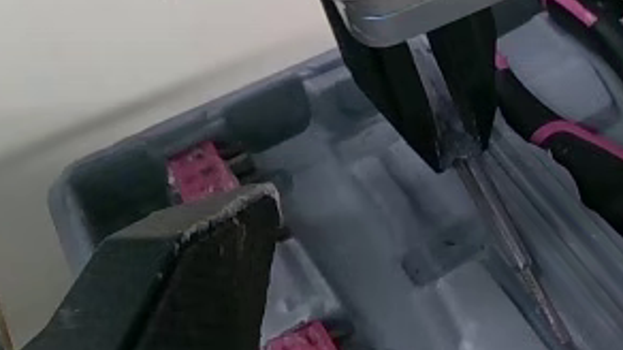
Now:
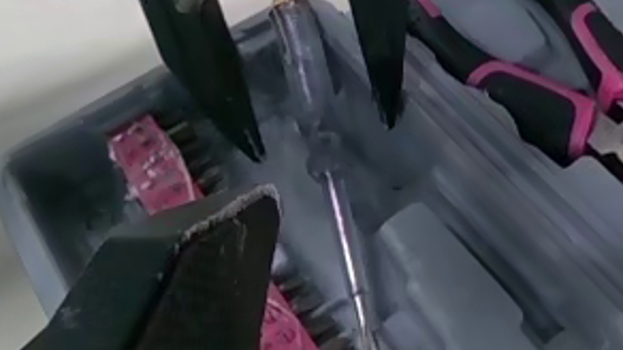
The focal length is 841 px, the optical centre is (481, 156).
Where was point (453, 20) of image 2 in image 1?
[520, 73]
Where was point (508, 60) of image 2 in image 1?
[573, 120]
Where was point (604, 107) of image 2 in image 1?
out of view
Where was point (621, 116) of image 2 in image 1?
out of view
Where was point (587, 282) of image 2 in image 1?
out of view
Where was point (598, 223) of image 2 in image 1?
out of view
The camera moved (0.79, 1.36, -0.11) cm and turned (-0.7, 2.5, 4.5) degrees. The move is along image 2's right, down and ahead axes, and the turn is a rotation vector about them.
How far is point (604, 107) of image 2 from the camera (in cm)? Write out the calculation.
Match in image 1: out of view, so can't triangulate
Depth ≈ 25.7 cm
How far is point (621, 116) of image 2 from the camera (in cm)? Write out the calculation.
Match in image 1: out of view, so can't triangulate
Depth ≈ 25.3 cm
